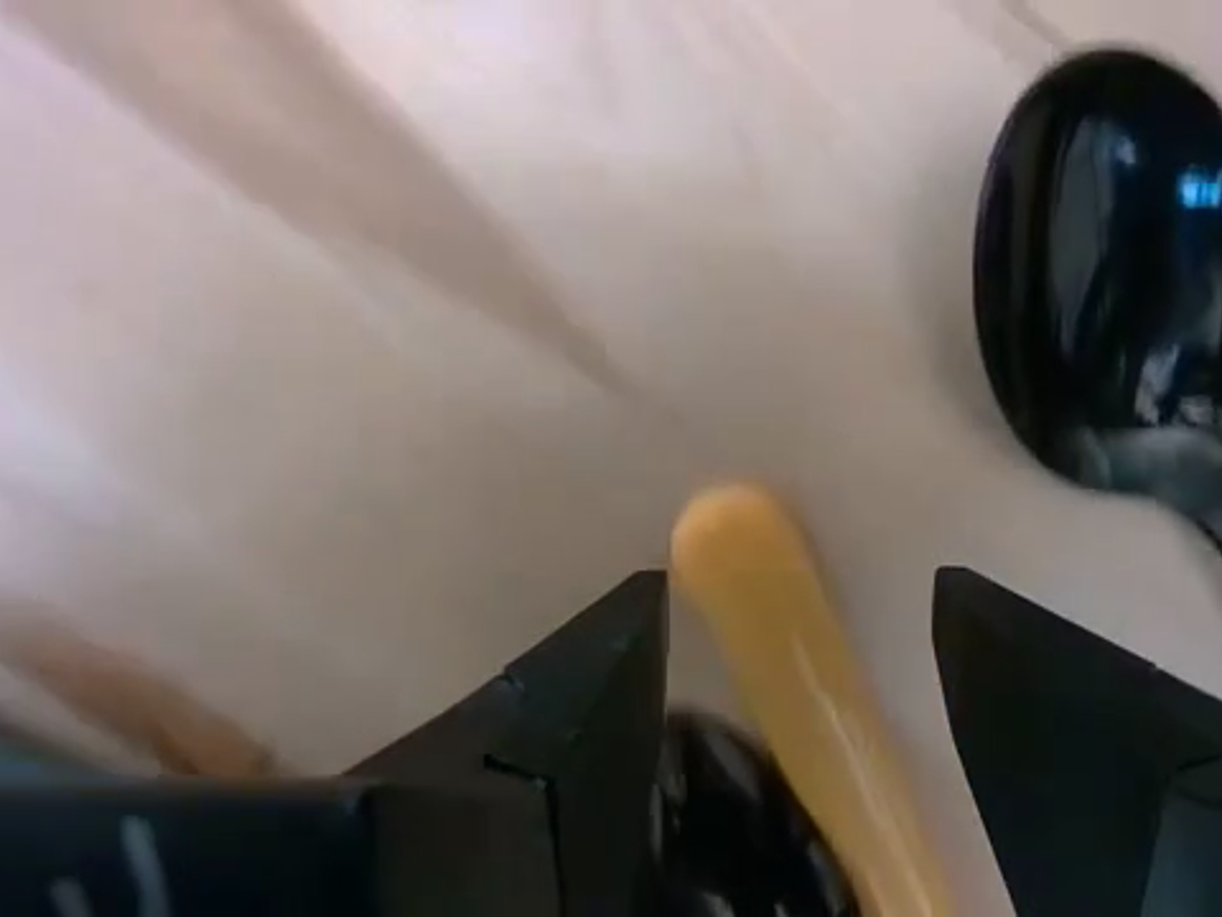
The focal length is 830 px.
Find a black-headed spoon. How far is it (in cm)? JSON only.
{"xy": [1136, 284], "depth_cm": 10.1}
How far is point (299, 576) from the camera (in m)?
0.136
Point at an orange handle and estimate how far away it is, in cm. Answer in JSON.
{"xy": [780, 673], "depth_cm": 13.1}
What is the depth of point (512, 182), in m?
0.122
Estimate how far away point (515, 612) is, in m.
0.135
